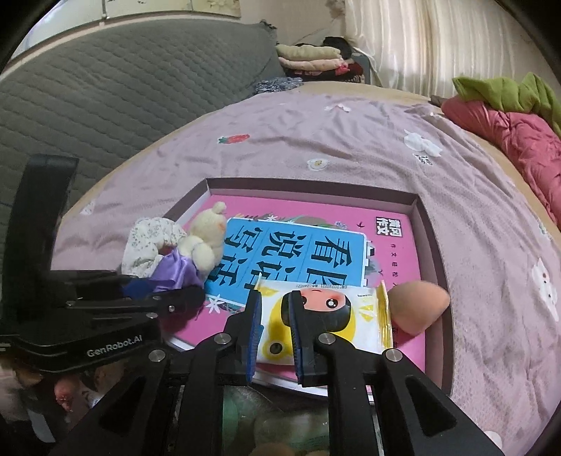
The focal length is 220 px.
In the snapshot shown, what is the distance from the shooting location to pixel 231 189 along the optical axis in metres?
0.308

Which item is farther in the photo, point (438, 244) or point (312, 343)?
point (438, 244)

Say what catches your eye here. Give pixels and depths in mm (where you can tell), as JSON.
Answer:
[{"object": "yellow cartoon-face packet", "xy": [350, 305], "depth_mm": 148}, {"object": "orange sponge", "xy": [417, 305], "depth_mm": 119}, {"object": "shallow box", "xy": [309, 184], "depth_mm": 270}, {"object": "floral scrunchie", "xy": [147, 241], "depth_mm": 200}, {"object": "grey quilted headboard", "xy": [105, 87]}, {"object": "cream teddy bear", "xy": [207, 241], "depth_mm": 175}]

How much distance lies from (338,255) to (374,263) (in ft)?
0.122

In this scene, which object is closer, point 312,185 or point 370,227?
point 370,227

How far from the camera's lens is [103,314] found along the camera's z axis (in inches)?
3.31

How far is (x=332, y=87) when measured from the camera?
1.012 m

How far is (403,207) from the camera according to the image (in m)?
0.236

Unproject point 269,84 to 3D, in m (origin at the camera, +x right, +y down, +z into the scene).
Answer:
(-0.046, -0.947, 1.066)

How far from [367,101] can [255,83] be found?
765mm

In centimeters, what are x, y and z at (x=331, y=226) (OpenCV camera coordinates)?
(6.2, -1.6, 24.1)

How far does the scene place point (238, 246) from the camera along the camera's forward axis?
23.3 centimetres

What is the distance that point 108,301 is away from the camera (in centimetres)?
9.8

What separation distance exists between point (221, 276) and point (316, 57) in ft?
5.910

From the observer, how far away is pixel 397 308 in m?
0.132

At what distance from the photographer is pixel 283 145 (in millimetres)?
401

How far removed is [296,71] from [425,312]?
186.4 centimetres

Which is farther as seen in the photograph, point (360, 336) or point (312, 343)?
point (360, 336)
